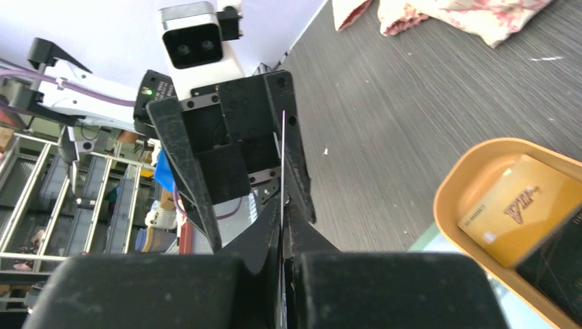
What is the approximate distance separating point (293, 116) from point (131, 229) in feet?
13.685

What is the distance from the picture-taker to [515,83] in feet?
0.946

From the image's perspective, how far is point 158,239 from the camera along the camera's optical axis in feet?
11.894

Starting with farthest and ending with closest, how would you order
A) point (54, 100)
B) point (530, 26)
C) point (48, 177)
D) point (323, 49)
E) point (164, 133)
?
1. point (48, 177)
2. point (323, 49)
3. point (54, 100)
4. point (530, 26)
5. point (164, 133)

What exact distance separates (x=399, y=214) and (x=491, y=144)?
132 mm

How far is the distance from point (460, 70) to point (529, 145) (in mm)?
144

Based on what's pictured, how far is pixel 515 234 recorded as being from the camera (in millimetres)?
247

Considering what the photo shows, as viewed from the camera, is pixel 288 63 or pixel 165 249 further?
pixel 165 249

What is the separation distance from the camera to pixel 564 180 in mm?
230

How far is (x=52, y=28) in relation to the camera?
630 mm

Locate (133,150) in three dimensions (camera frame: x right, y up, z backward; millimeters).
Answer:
(-2241, 259, -4302)

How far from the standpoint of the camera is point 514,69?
292mm

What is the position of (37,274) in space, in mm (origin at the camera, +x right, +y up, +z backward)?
(-2717, -1157, -3191)

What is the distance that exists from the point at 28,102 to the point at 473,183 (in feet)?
1.653

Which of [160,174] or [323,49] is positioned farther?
[160,174]

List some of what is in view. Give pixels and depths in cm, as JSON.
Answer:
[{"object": "gold card", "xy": [512, 206], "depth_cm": 25.3}]

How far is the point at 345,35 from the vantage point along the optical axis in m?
0.537

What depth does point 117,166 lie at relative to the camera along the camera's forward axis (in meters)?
4.252
